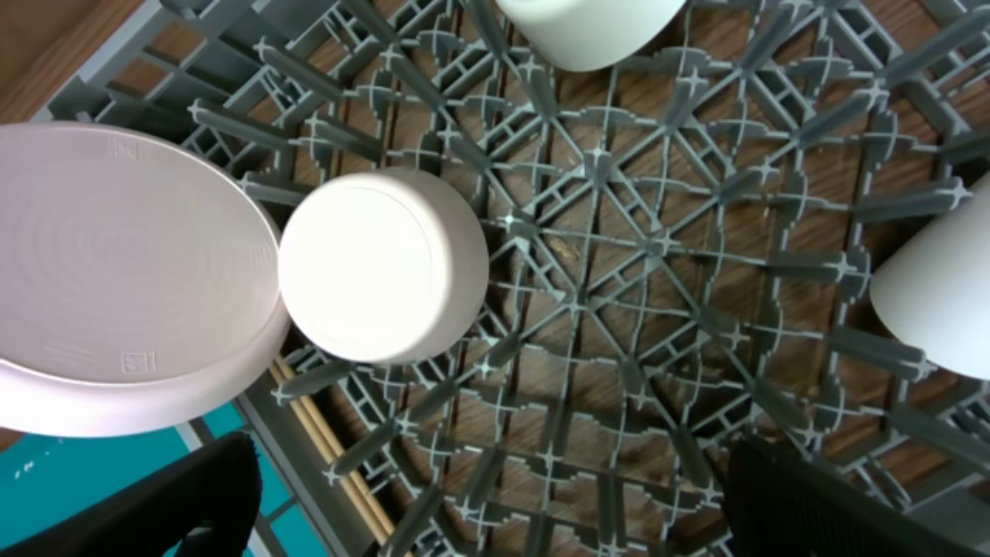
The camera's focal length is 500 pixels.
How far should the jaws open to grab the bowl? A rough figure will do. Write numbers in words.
four inches
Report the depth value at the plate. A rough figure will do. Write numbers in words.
ten inches
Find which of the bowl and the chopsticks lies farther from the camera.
the chopsticks
